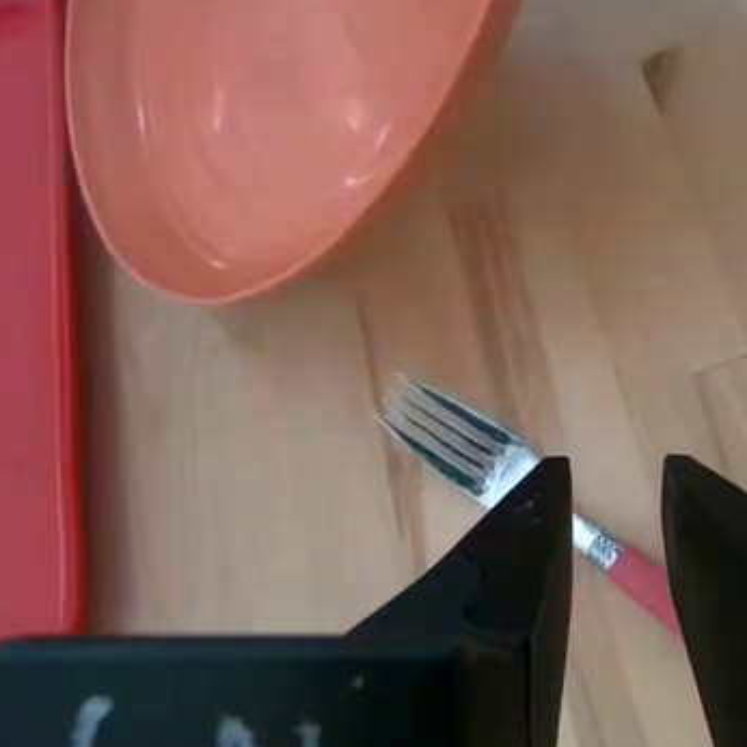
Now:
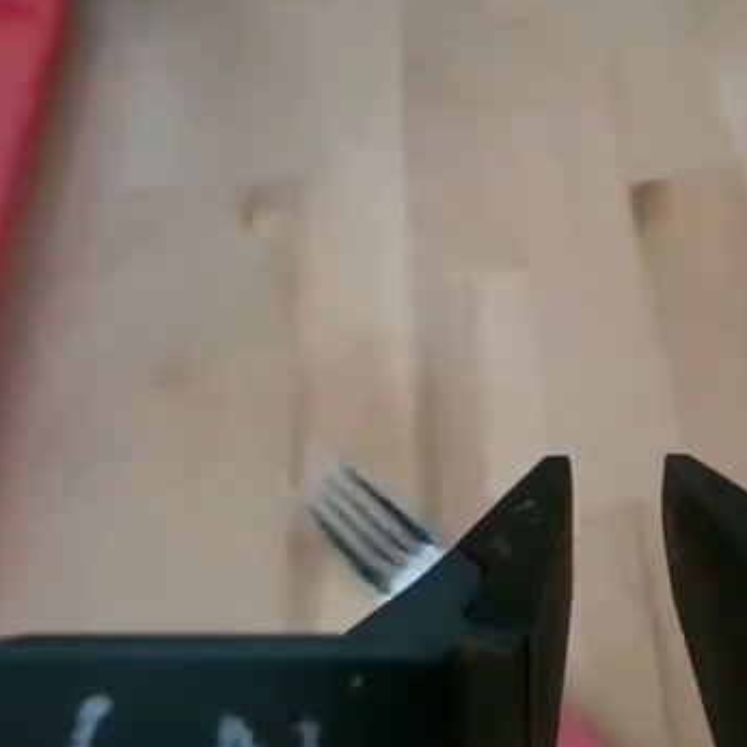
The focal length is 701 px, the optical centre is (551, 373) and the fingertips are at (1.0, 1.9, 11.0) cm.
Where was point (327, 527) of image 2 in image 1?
[412, 442]
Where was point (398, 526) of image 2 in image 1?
[479, 432]
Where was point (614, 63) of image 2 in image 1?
out of view
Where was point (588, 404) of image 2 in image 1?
[633, 286]
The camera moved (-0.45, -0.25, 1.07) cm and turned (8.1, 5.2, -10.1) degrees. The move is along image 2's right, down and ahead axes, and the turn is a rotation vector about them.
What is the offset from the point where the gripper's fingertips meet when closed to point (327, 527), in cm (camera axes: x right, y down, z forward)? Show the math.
Match in image 1: (412, 442)
Lens distortion: small
Without the rotation = (412, 442) rotated by (-8.1, -5.2, 10.1) degrees = (321, 514)
Parallax in y = 514 - 527 = -13 px
Pixels from centre = 514 - 373 = 141 px
Depth = (focal length · move down - pixels from centre · move ahead) / parallax = (701 · (-0.25) - 141 · 1.07) / (-13) = (-175.25 - 150.87) / (-13) = -326.12 / (-13) = 25.1 cm
Right of the camera = (x - centre x) · depth / focal length = (327 - 551) · 25.1 / 701 = -8.0 cm
Down from the camera = (y - centre y) · depth / focal length = (527 - 373) · 25.1 / 701 = 5.5 cm
From the fingertips = (right, down, depth) - fingertips = (-8.0, 5.5, 25.1) - (1.0, 1.9, 11.0) = (-9.0, 3.6, 14.1) cm
Would the fingertips close on that exact spot? no
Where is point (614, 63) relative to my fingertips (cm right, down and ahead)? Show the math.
Match in image 1: out of view, so can't triangulate
Depth by eye ≈ 31.6 cm
Right of the camera = (x - centre x) · depth / focal length = (614 - 551) · 31.6 / 701 = 2.8 cm
Down from the camera = (y - centre y) · depth / focal length = (63 - 373) · 31.6 / 701 = -14.0 cm
From the fingertips = (right, down, depth) - fingertips = (2.8, -14.0, 31.6) - (1.0, 1.9, 11.0) = (1.8, -15.9, 20.6) cm
Would the fingertips close on that exact spot? no
